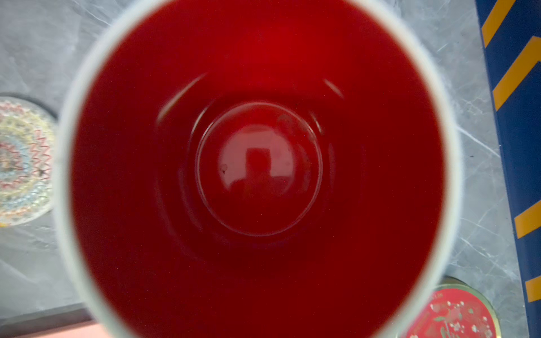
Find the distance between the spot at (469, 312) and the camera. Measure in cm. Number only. 16.1
